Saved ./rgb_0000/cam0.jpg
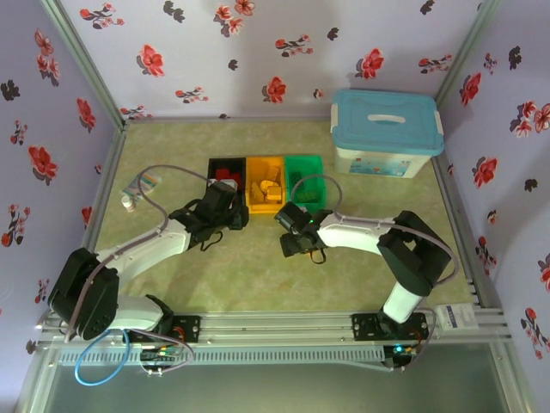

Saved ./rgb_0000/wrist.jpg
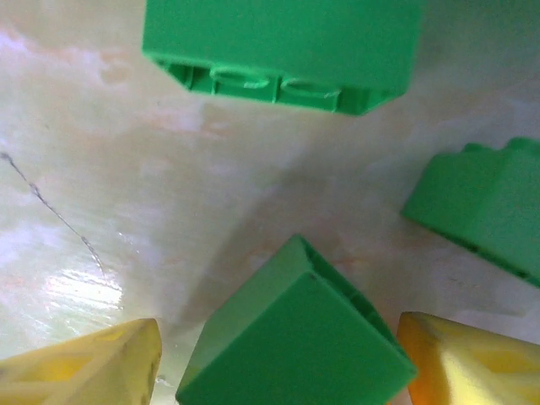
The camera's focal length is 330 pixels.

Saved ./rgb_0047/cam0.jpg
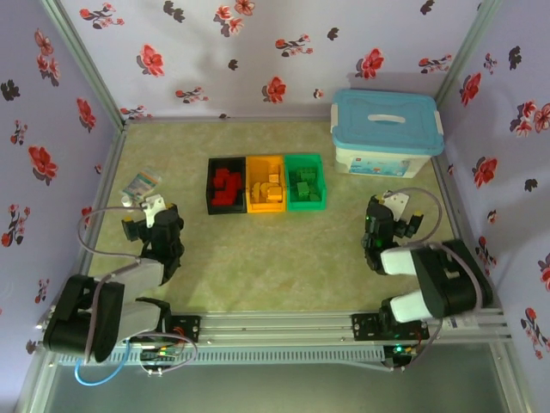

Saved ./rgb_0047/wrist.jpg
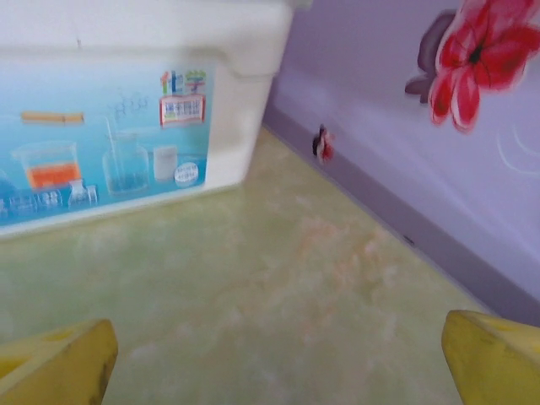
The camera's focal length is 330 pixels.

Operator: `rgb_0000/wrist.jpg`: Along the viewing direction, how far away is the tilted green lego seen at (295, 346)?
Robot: 62 millimeters
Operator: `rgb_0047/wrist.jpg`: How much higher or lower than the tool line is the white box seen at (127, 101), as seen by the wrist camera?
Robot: up: 47 millimeters
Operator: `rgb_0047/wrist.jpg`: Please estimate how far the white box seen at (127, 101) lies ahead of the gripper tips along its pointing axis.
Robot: 122 millimeters
